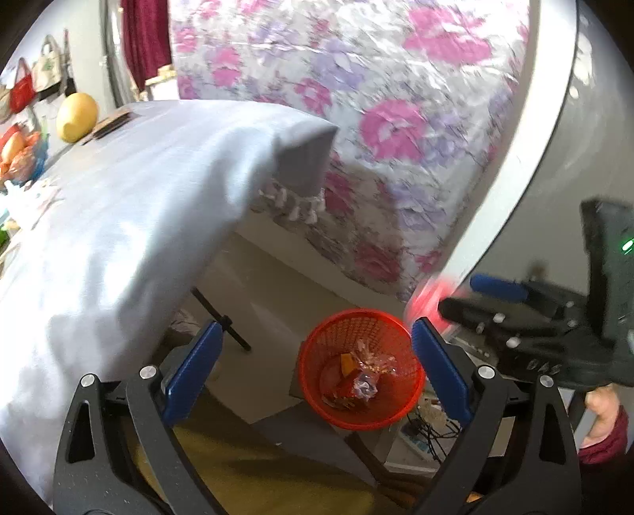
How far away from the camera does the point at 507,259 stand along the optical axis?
1.264 ft

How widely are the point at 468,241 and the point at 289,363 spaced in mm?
654

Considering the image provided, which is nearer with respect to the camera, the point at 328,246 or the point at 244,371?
the point at 328,246

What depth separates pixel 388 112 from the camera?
28.9cm

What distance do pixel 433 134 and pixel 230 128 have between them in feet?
0.826

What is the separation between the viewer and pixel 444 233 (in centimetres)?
32.8

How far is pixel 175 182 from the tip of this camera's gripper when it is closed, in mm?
123

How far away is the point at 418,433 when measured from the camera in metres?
0.511

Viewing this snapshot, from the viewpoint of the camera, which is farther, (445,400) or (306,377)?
(306,377)

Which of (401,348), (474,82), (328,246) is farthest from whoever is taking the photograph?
(328,246)

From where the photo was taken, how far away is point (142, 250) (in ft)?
0.373

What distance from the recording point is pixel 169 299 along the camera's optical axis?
5.06 inches

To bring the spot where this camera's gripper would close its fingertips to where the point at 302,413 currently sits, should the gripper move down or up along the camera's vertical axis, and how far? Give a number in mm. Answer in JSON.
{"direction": "down", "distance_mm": 213}

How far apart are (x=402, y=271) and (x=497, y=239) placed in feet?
0.669

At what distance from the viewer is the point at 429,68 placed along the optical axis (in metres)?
0.206

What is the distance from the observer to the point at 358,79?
0.281 m

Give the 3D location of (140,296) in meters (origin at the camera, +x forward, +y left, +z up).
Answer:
(0.111, 0.102, -0.024)

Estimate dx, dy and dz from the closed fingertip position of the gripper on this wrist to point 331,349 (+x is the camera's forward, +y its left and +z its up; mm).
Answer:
(325, -27, -151)

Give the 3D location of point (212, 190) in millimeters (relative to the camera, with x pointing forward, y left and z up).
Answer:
(142, 68, 41)

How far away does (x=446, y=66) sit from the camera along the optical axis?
7.50 inches

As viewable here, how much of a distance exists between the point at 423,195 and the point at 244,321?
2.508 ft

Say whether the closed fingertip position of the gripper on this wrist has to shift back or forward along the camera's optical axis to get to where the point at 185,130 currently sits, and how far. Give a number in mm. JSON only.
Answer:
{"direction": "forward", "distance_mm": 66}

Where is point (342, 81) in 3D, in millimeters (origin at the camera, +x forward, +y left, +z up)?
(299, -38, 262)

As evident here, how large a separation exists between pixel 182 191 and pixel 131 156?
0.427ft

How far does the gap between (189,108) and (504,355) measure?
433 millimetres

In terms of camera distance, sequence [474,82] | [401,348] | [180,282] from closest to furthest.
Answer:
[180,282]
[474,82]
[401,348]

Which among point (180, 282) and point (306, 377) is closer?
point (180, 282)
